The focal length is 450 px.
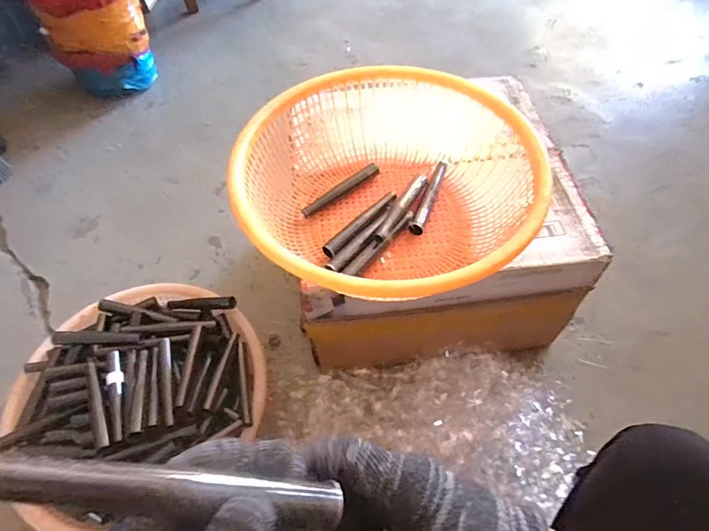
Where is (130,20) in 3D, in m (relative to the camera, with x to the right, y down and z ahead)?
(-0.600, -0.657, 1.206)

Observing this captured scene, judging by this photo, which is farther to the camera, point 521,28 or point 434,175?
point 521,28

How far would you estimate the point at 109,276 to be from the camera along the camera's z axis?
995 millimetres

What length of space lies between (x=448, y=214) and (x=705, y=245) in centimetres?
81.1

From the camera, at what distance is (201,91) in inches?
50.26

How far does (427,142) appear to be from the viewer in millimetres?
742

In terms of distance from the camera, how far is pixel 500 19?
53.41 inches

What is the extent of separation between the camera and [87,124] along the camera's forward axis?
1254 millimetres

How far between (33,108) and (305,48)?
2.639ft

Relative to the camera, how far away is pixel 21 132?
4.016 ft

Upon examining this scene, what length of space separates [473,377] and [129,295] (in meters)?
0.624

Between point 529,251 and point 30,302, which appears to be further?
point 30,302

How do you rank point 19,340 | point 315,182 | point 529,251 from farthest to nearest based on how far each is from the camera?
point 19,340 → point 315,182 → point 529,251

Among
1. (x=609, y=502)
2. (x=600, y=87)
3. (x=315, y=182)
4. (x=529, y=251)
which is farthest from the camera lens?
(x=600, y=87)

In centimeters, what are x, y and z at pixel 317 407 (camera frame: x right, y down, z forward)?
(-6.5, 24.5, 77.9)

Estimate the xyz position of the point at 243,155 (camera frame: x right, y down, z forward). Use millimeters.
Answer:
(-148, -147, 603)

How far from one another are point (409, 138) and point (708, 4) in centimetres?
136.7

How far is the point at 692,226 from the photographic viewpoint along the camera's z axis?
1120 millimetres

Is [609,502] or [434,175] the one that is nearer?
[609,502]

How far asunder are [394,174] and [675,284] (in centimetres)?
58.7

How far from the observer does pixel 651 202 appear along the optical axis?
1.037 m

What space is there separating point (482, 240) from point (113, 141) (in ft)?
3.482

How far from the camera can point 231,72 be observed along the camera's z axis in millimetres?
1290
